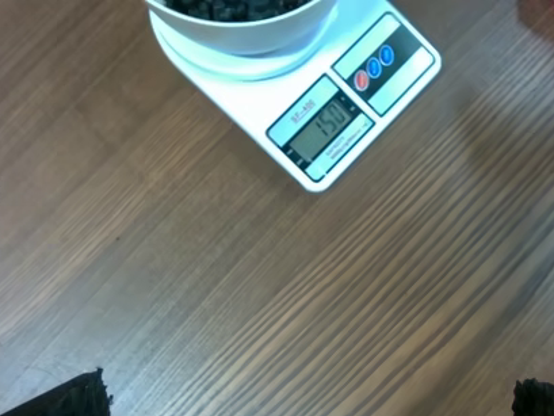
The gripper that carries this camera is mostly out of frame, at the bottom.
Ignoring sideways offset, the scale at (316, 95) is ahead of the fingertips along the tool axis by 10.9 inches.
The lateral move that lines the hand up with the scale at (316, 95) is 0.2 inches left.
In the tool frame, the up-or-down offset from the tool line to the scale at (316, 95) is 1.1 inches up.
